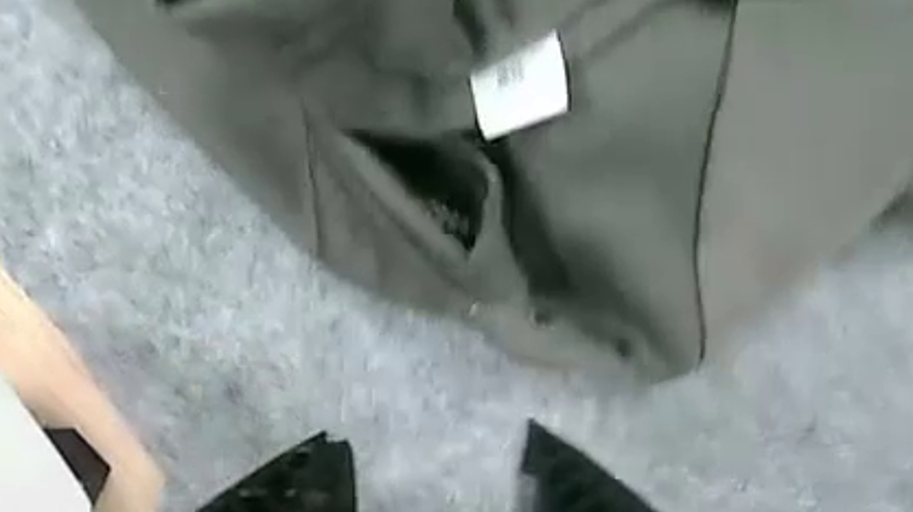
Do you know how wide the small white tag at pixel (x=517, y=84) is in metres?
0.018 m.
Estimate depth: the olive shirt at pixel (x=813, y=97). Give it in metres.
0.191 m.
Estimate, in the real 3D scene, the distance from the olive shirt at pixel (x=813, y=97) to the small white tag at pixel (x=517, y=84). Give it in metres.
0.057 m.
